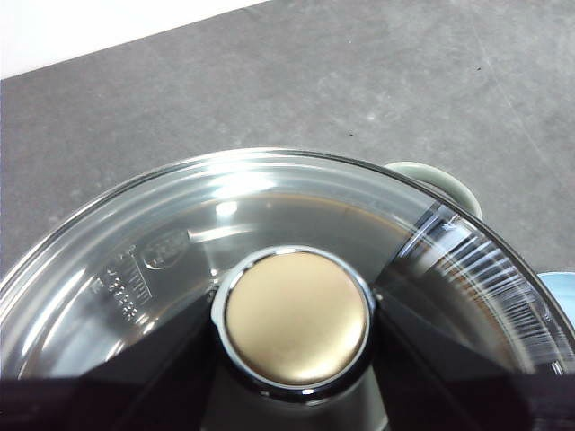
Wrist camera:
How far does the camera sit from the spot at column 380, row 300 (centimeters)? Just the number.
11.6
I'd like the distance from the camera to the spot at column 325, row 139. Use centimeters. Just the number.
43.2
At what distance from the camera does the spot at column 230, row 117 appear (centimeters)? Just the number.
44.4
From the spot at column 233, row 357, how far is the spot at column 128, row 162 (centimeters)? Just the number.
34.6
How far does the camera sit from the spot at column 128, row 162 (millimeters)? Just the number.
397
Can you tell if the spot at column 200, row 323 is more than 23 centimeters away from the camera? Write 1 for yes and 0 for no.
0
